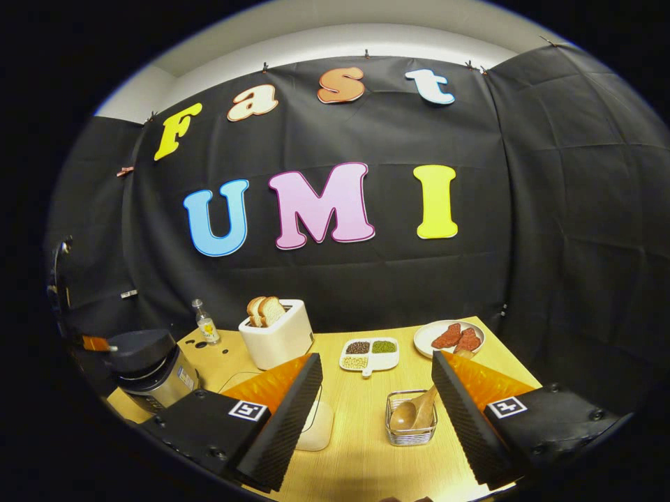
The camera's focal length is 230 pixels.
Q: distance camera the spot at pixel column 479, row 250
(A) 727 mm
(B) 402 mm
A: A
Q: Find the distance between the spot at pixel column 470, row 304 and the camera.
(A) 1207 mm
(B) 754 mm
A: B
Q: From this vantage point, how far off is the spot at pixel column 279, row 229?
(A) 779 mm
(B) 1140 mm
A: A
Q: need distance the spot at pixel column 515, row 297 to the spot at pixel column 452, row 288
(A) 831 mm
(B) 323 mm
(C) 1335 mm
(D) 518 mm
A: B
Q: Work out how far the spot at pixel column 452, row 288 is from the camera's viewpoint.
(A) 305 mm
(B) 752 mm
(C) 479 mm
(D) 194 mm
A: B
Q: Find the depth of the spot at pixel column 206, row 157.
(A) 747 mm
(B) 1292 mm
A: A
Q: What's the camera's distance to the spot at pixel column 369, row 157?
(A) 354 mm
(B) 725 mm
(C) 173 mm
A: B
